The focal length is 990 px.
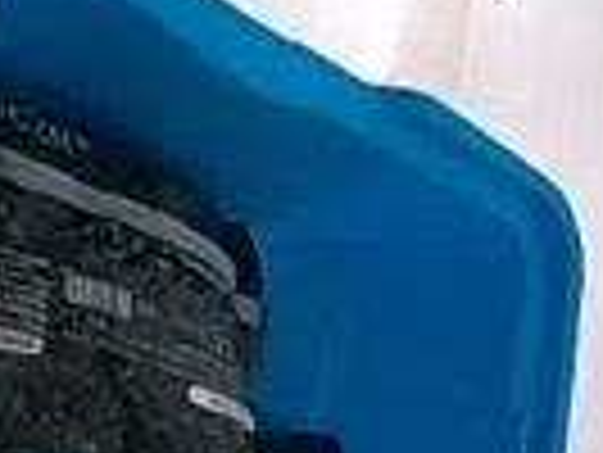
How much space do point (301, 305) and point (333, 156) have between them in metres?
0.064

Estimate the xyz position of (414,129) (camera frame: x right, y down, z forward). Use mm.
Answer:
(28, -24, 243)

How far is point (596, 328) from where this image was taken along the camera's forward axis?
403mm

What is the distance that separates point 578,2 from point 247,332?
25.2 cm

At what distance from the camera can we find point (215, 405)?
0.680 feet

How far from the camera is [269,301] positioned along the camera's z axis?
0.292 meters

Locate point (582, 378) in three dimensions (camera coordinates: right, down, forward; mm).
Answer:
(114, 62, 392)

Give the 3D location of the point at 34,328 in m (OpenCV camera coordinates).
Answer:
(-0.050, 0.020, 0.187)

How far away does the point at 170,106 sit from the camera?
9.17 inches

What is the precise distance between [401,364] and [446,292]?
25mm

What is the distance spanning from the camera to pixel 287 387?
0.292 m

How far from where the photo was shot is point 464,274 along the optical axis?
276 millimetres

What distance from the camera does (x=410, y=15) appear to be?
1.163 feet

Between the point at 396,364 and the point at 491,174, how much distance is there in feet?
0.210

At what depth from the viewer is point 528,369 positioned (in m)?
0.264

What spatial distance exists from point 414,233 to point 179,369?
0.309 feet

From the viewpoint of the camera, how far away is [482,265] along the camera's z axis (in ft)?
0.894
